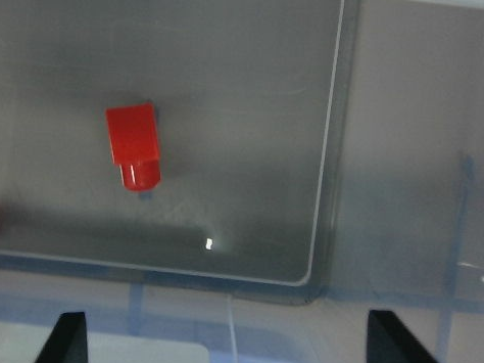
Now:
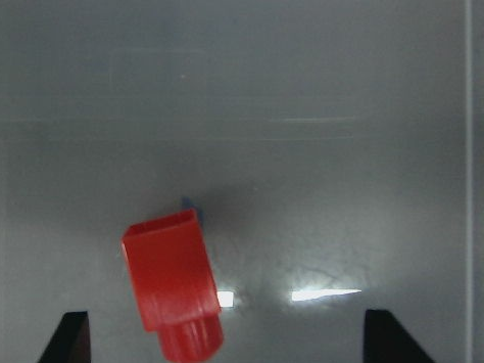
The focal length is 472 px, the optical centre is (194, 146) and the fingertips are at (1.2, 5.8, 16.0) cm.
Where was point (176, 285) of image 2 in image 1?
[135, 139]
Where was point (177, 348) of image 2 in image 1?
[132, 177]
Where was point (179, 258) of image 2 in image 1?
[139, 125]
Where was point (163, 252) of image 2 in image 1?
[130, 120]
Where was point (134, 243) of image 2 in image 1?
[113, 113]
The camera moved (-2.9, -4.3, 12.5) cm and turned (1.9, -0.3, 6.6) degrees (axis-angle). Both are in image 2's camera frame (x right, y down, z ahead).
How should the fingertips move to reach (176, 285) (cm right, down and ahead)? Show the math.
In image 1: (135, 139)
Lens distortion: small
Without the rotation = (135, 139) rotated by (-1.9, 0.3, -6.6) degrees = (138, 161)
Parallax in y = 161 - 285 = -124 px
Pixels from centre = 161 - 146 = 15 px
Depth = (focal length * move down - pixels from centre * move ahead) / parallax = (472 * (-4.3) - 15 * 12.5) / (-124) = (-2029.6 - 187.5) / (-124) = -2217.1 / (-124) = 17.9 cm
Right of the camera = (x - centre x) * depth / focal length = (176 - 194) * 17.9 / 472 = -0.7 cm
Down from the camera = (y - centre y) * depth / focal length = (285 - 146) * 17.9 / 472 = 5.3 cm
Offset = (right, down, depth) - fingertips = (-0.7, 5.3, 17.9) - (1.2, 5.8, 16.0) = (-1.9, -0.5, 1.9) cm
Between the fingers? no
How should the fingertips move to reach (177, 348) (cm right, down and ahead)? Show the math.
In image 1: (132, 177)
Lens distortion: small
Without the rotation = (132, 177) rotated by (-1.9, 0.3, -6.6) degrees = (139, 200)
Parallax in y = 200 - 348 = -148 px
Pixels from centre = 200 - 146 = 54 px
Depth = (focal length * move down - pixels from centre * move ahead) / parallax = (472 * (-4.3) - 54 * 12.5) / (-148) = (-2029.6 - 675) / (-148) = -2704.6 / (-148) = 18.3 cm
Right of the camera = (x - centre x) * depth / focal length = (177 - 194) * 18.3 / 472 = -0.7 cm
Down from the camera = (y - centre y) * depth / focal length = (348 - 146) * 18.3 / 472 = 7.8 cm
Offset = (right, down, depth) - fingertips = (-0.7, 7.8, 18.3) - (1.2, 5.8, 16.0) = (-1.9, 2.0, 2.3) cm
Between the fingers? no
